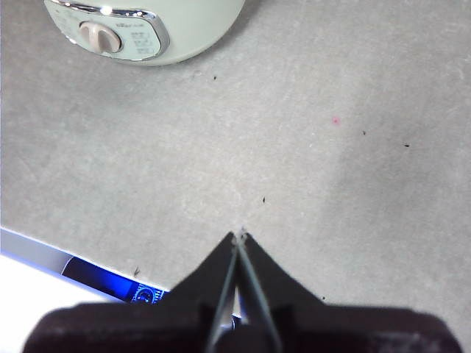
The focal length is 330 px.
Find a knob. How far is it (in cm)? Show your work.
Pixel: (98, 36)
Edges: (89, 21), (112, 52)
Apparent span = √((112 - 89)² + (52 - 21)²) = 39 px
Actual span ≈ 3.7 cm
Distance = focal length × actual span / apparent span = 330 × 3.7 / 39 = 31.3 cm
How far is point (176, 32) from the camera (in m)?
0.35
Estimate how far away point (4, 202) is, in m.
0.39
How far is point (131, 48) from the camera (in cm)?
34.8
